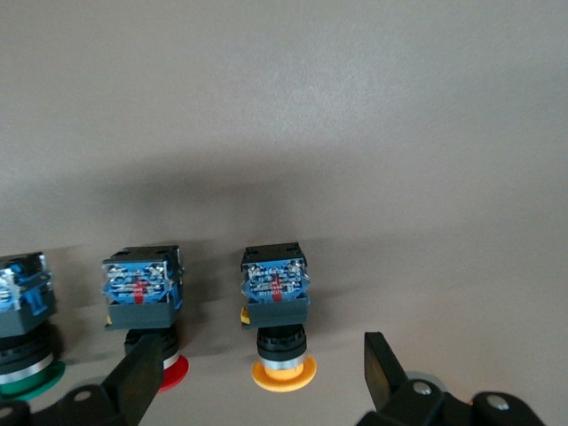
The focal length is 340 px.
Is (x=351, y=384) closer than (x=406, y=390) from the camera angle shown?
No

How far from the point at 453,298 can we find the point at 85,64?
0.256 m

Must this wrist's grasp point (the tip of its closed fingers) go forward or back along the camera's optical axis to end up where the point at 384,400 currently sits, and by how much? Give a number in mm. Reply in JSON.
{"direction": "back", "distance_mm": 48}

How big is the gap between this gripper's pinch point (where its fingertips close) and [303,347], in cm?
3.9

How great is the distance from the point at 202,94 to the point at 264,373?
16.2 cm

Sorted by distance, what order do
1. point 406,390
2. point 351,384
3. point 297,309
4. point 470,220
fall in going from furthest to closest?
1. point 351,384
2. point 470,220
3. point 297,309
4. point 406,390

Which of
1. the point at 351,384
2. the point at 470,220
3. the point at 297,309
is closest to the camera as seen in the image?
the point at 297,309

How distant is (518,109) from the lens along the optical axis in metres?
0.195

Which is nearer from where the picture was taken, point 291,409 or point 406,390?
point 406,390

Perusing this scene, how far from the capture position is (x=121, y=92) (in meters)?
0.186

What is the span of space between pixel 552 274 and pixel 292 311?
0.560ft

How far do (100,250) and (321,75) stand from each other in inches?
6.45

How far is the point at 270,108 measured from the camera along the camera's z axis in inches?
7.52

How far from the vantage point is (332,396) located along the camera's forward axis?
0.756 ft

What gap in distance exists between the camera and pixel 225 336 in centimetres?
21.9

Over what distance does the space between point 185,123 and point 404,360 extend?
203mm

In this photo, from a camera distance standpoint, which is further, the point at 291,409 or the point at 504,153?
the point at 291,409

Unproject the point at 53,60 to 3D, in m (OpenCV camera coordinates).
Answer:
(-0.124, -0.082, 0.181)

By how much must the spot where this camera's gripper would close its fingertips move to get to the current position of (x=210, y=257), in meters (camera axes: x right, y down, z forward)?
(-0.035, -0.033, 0.044)

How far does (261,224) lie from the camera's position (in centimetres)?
20.5

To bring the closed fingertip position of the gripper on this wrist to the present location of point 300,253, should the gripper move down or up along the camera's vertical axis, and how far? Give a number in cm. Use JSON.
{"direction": "up", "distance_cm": 3.8}

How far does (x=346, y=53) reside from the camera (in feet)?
0.610

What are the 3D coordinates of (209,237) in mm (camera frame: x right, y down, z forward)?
(-46, 14, 205)

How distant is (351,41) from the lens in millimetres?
185

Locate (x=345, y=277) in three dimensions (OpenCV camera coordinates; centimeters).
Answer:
(3.7, 3.9, 21.4)

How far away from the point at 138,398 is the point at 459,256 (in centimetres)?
18.9

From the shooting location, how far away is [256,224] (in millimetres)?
205
